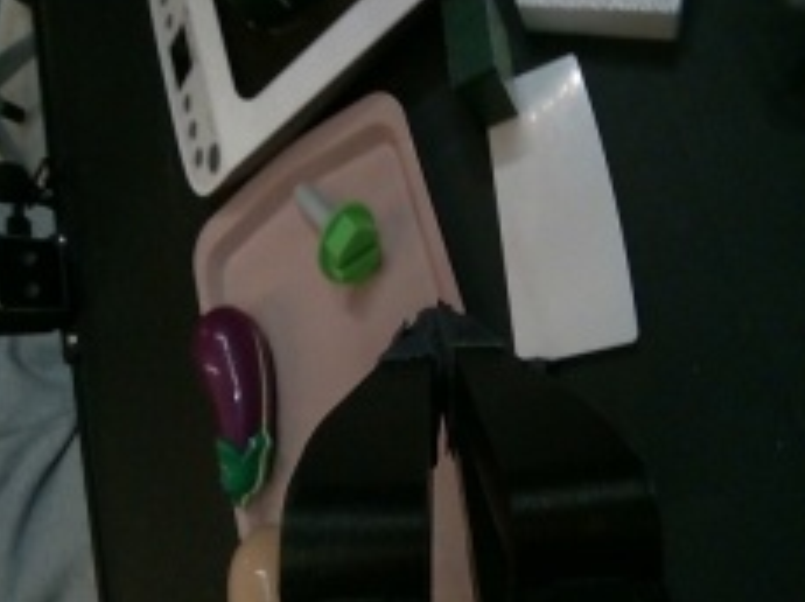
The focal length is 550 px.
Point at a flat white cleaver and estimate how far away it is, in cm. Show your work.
Location: (561, 201)
Edge pixels: (498, 218), (613, 200)
Span in pixels = √((613 - 498)² + (218 - 200)²) = 116 px
Physical span ≈ 5.2 cm
Depth = focal length · physical span / span in pixels = 550 · 5.2 / 116 = 24.7 cm
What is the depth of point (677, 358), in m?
0.230
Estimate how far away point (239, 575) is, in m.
0.248
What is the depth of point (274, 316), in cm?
31.3
